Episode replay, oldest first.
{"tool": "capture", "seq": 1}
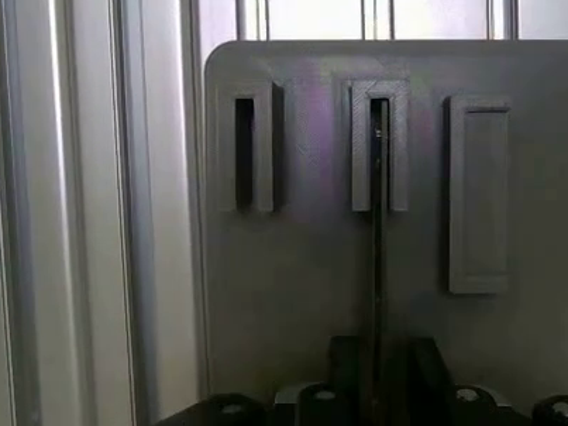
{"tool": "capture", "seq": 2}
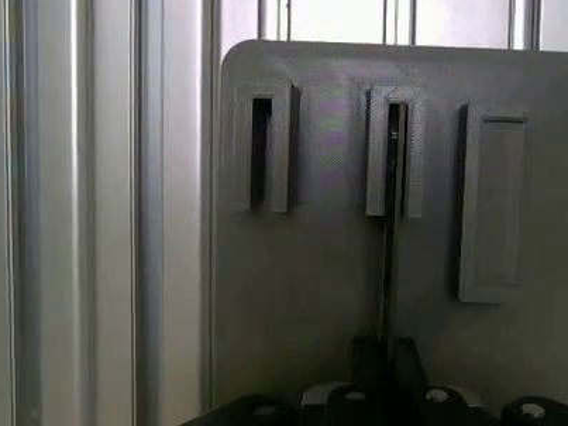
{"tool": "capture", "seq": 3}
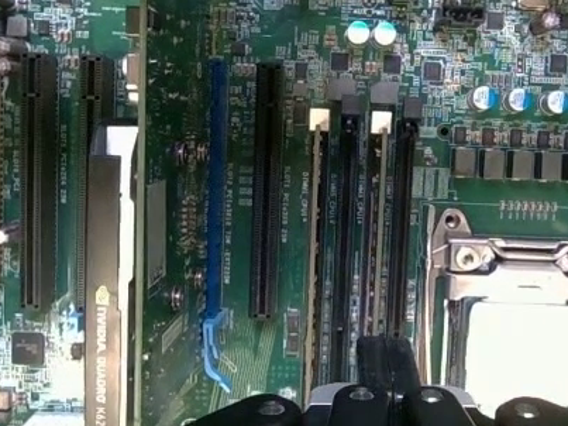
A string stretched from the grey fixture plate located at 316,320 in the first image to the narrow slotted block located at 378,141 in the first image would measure 6.0 cm.
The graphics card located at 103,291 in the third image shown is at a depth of 14.0 cm.
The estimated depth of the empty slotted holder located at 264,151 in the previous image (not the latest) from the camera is 15.5 cm.
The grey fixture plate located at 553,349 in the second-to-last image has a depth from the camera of 16.7 cm.
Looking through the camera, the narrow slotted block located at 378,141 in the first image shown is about 14.9 cm away.
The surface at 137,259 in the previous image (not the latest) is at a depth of 18.6 cm.
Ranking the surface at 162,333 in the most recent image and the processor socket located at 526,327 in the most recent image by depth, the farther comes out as the processor socket located at 526,327 in the most recent image.
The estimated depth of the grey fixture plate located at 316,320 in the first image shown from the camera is 17.4 cm.
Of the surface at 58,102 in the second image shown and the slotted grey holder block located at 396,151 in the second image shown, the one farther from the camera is the surface at 58,102 in the second image shown.
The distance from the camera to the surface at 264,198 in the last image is 20.2 cm.
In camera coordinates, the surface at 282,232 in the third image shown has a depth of 20.5 cm.
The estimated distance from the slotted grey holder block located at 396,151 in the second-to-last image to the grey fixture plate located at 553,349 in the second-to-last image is 8.1 cm.
